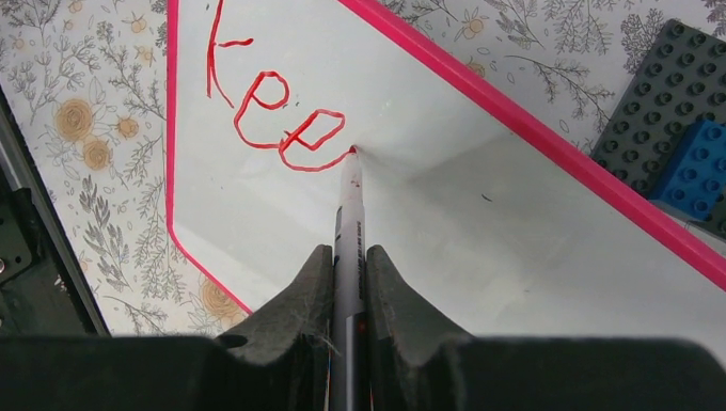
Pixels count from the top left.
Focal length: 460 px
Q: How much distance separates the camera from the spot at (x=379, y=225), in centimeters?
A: around 20.7 centimetres
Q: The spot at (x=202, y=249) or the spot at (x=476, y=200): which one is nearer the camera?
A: the spot at (x=476, y=200)
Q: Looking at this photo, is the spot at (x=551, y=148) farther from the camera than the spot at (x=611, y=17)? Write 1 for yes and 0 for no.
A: 0
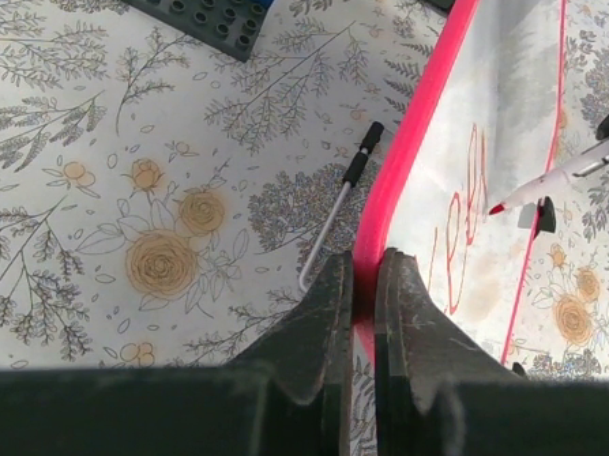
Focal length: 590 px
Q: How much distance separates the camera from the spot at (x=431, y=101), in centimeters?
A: around 15.6 centimetres
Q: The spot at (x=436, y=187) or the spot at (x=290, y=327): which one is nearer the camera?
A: the spot at (x=290, y=327)
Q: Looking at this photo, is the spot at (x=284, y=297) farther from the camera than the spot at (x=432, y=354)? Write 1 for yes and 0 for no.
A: 1
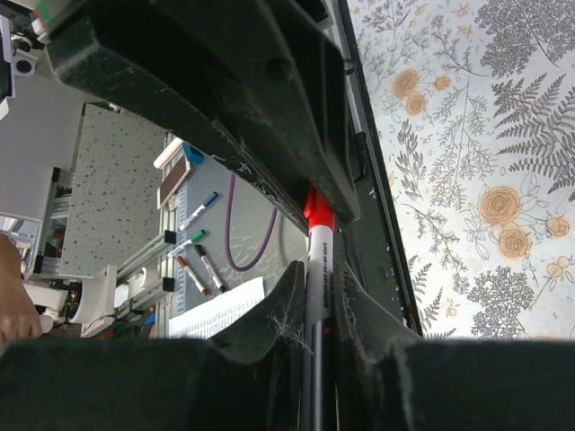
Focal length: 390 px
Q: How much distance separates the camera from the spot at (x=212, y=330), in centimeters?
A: around 66.7 centimetres
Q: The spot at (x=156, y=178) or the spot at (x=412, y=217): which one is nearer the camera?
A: the spot at (x=412, y=217)
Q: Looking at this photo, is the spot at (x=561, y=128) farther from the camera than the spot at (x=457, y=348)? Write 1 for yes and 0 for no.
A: 1
